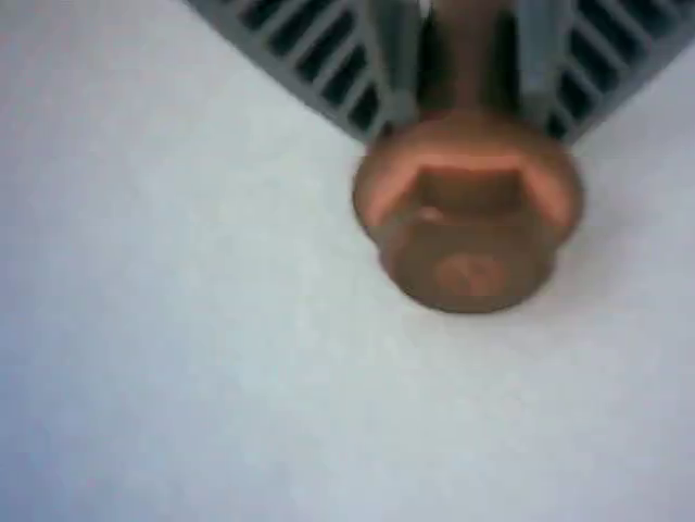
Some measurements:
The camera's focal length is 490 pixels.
### Quick one: depth of point column 689, row 110?
11.9 cm

